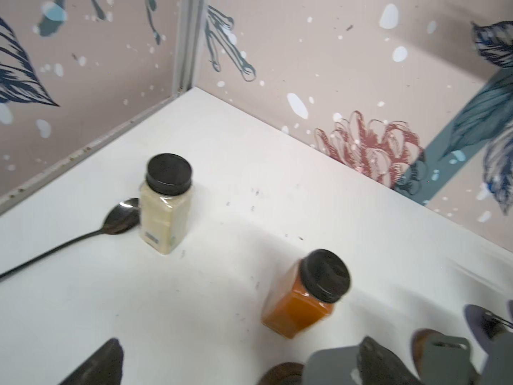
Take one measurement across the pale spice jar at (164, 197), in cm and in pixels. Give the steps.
Actual size ≈ 10.8 cm
Edges: (158, 251), (170, 153)
Size in the image = √((170 − 158)² + (251 − 153)²) = 99 px
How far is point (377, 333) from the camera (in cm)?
30.8
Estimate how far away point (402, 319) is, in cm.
33.2
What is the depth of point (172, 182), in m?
0.219
